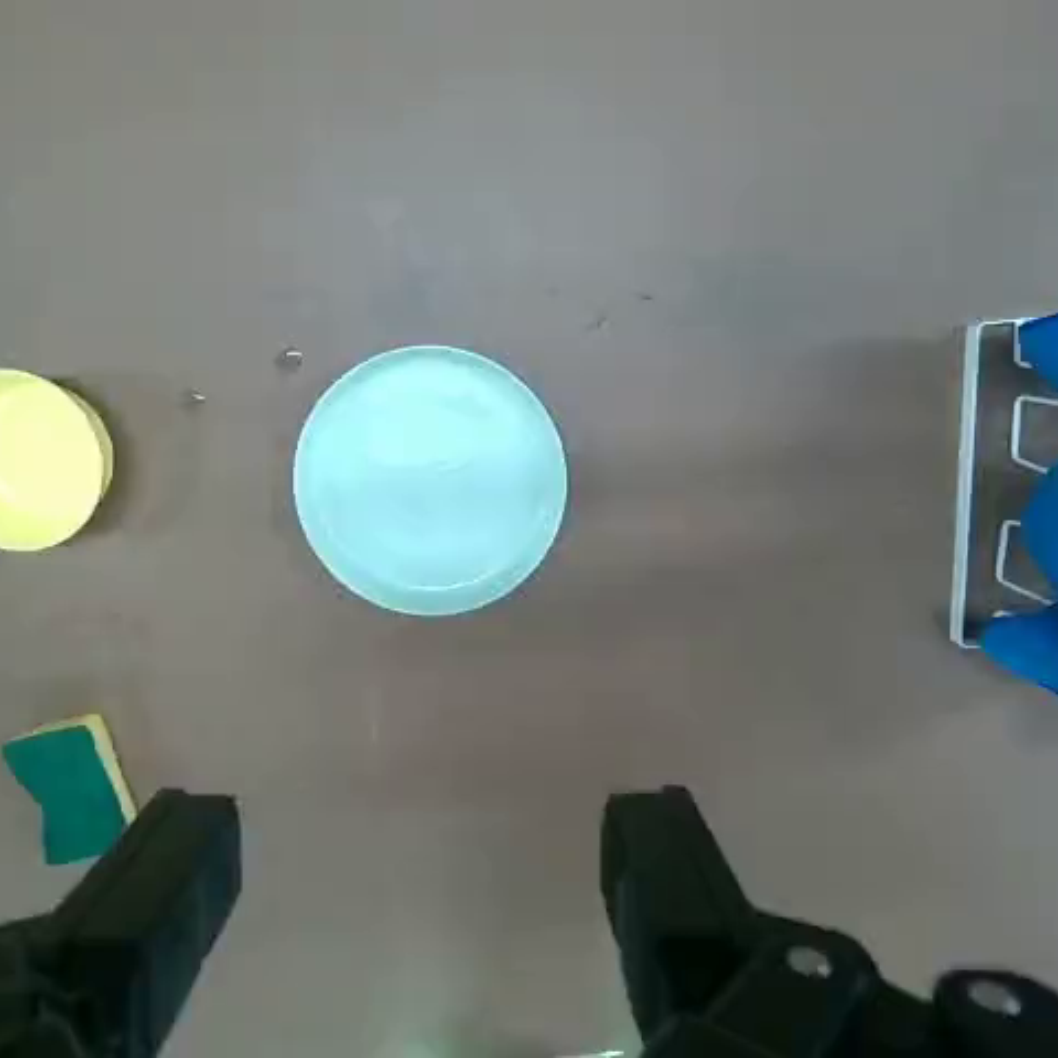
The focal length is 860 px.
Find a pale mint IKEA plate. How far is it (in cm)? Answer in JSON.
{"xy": [426, 463], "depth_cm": 58.7}
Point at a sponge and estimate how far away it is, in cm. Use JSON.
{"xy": [65, 761], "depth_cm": 61.5}
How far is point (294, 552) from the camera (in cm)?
60.5
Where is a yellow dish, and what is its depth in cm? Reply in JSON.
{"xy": [16, 450], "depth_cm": 58.6}
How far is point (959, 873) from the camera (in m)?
0.657
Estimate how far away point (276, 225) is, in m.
0.556
